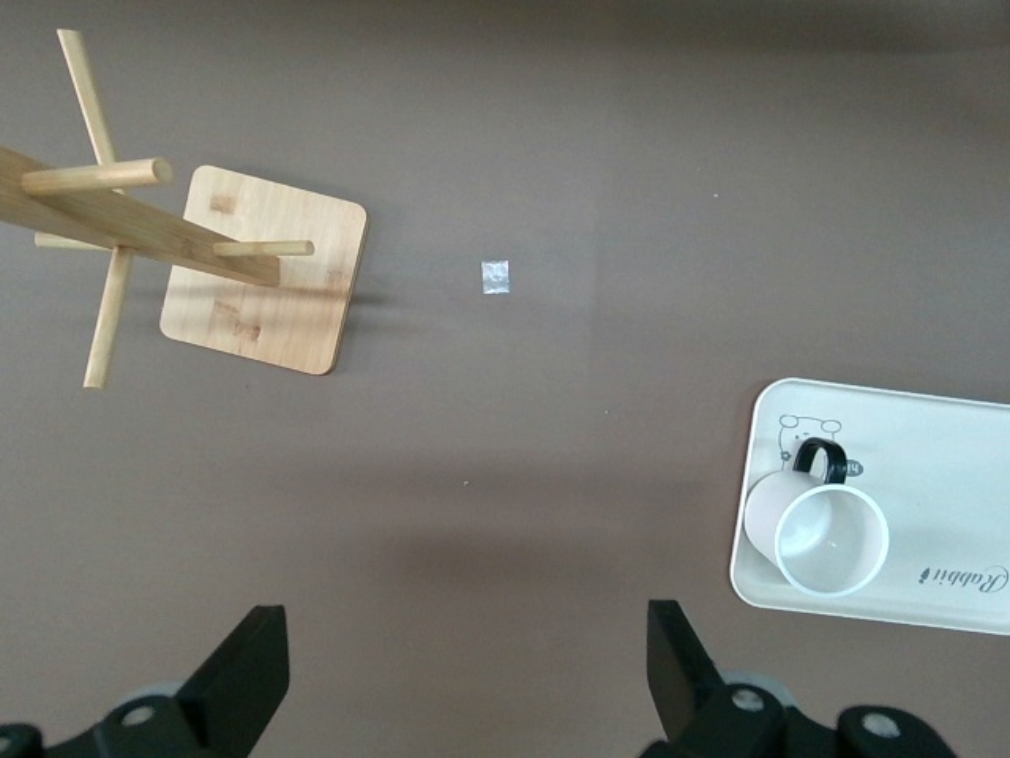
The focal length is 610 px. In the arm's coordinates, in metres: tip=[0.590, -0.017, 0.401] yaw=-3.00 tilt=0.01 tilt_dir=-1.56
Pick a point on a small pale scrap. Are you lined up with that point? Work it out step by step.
Small pale scrap: at (493, 269)
Where the gripper would land: (498, 420)
Gap right in the picture ≈ -0.002 m
Gap up in the picture ≈ 0.140 m
Picture right, in the arm's axes = (cos(yaw), sin(yaw)) = (cos(-3.00), sin(-3.00)) = (-0.990, -0.141)
Picture up, in the arm's axes = (-sin(yaw), cos(yaw)) = (0.141, -0.990)
Move = gap right × picture right + gap up × picture up = -0.002 × (-0.990, -0.141) + 0.140 × (0.141, -0.990) = (0.022, -0.138) m
Goal = tip + move = (0.590, -0.017) + (0.022, -0.138) = (0.612, -0.155) m
Distance to move = √(0.022² + (-0.138)²) = 0.140 m
Lined up (within 0.02 m)? 0.140 ≥ 0.02, so no
